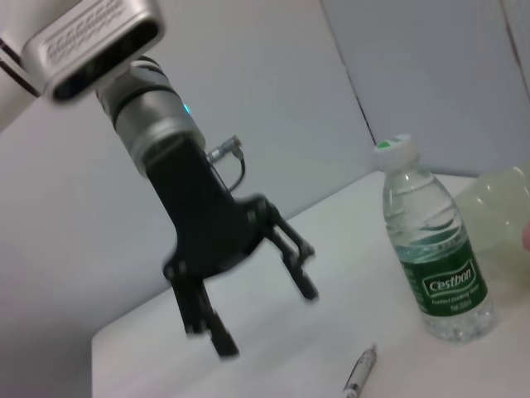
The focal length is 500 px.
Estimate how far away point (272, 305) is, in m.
0.634
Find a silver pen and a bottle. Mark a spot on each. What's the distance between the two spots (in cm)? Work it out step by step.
Silver pen: at (363, 366), depth ≈ 43.5 cm
Bottle: at (426, 230), depth ≈ 39.0 cm
Gap across the image ≈ 12.7 cm
Depth gap = 43.5 - 39.0 = 4.5 cm
Total distance = sqrt(gap across the image^2 + depth gap^2) = sqrt(12.7^2 + 4.5^2) = 13.5 cm
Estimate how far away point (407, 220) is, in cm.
39.4
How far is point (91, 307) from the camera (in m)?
0.826
